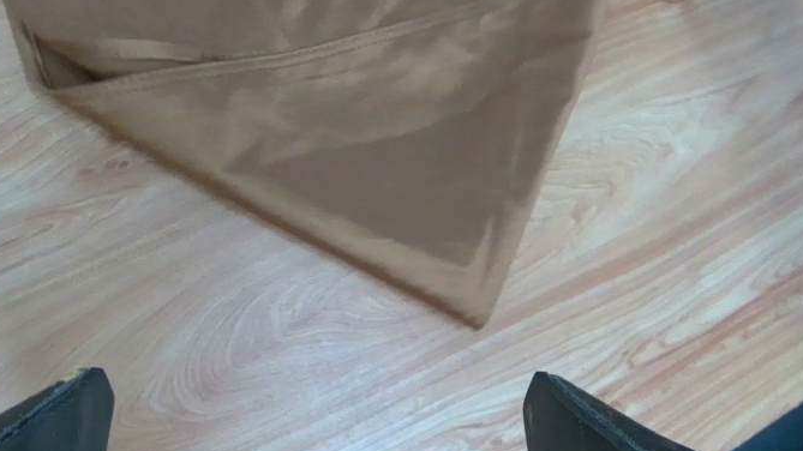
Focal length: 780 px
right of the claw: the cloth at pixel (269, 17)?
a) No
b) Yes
a)
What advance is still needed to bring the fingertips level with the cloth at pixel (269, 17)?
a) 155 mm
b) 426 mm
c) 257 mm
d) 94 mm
c)
